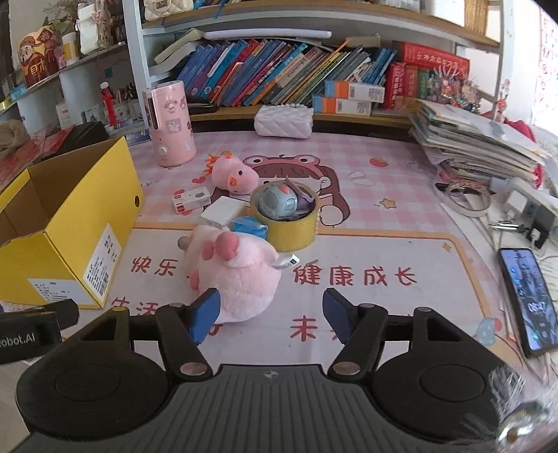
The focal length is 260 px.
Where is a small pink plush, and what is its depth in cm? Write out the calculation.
Location: (233, 174)
Endpoints: (220, 188), (240, 161)
Size in the image = √((240 − 220)² + (188 − 161)²) = 34 px
Physical size ≈ 5.0 cm
Distance = focal length × physical size ÷ size in the image = 260 × 5.0 ÷ 34 = 38.2 cm
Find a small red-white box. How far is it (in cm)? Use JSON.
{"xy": [191, 200], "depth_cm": 35.9}
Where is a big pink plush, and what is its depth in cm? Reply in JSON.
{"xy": [233, 275], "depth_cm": 19.4}
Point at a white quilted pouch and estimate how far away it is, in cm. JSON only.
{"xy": [282, 116], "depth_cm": 51.1}
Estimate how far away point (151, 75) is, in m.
0.554
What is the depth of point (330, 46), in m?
0.531
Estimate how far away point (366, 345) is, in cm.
6.6
